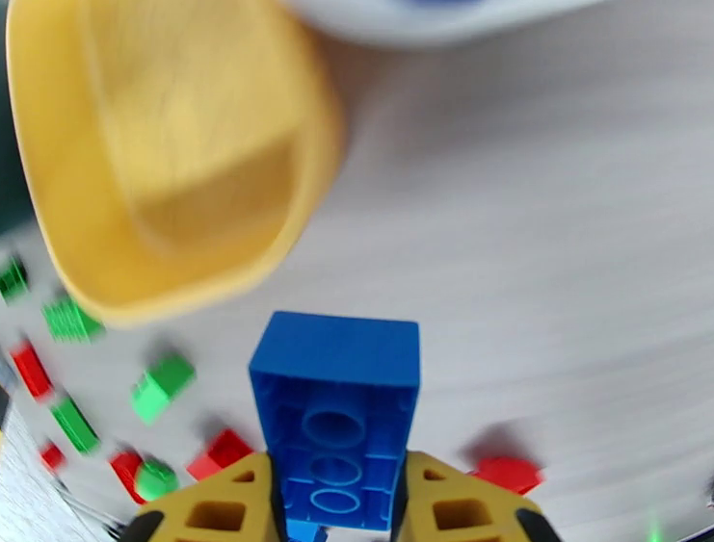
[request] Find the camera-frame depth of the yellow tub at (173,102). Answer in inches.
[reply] 7.3in.
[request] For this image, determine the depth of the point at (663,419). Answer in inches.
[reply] 6.7in.
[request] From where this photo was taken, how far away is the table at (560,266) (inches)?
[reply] 6.5in.
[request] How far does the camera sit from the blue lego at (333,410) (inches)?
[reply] 2.7in.
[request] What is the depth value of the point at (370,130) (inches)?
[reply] 6.7in.
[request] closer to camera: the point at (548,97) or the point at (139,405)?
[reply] The point at (548,97).
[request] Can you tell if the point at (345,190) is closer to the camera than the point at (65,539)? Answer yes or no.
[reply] Yes.
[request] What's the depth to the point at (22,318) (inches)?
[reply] 12.5in.
